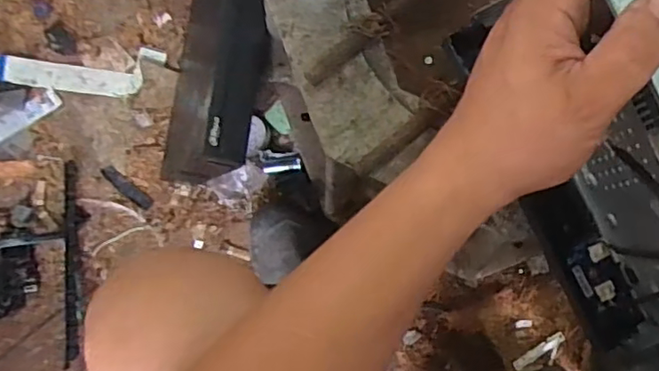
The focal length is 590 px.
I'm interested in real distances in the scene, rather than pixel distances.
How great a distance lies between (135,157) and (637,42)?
2.398 feet

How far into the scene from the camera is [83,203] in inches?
32.94

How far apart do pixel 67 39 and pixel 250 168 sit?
30.5cm

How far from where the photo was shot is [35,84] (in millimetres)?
855

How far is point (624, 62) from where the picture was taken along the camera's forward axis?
0.207m

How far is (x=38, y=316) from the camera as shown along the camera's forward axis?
831 millimetres

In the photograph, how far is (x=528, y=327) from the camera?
0.775 meters

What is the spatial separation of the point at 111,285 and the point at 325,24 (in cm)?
24.2

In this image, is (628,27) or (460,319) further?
(460,319)

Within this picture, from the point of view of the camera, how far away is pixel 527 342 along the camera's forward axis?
77.2 cm

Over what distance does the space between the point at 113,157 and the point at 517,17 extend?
0.701 meters

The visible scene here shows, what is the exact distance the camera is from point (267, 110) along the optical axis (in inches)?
32.86

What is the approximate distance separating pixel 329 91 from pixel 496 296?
0.451 m

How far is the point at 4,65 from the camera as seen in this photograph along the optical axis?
0.855m

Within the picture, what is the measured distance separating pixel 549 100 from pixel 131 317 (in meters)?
0.232

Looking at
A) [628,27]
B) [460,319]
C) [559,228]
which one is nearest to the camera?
[628,27]

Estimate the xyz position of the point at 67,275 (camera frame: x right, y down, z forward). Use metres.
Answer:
(-0.328, 0.116, 0.828)

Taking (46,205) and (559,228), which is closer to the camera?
(559,228)

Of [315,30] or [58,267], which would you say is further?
[58,267]

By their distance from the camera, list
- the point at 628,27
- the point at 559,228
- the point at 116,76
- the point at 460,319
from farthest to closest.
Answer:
the point at 116,76 > the point at 460,319 > the point at 559,228 > the point at 628,27

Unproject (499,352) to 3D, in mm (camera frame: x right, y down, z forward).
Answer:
(233, 227, 773)

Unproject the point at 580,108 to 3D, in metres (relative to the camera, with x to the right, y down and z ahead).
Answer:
(0.097, -0.030, 0.216)

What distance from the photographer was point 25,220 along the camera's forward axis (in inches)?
33.11
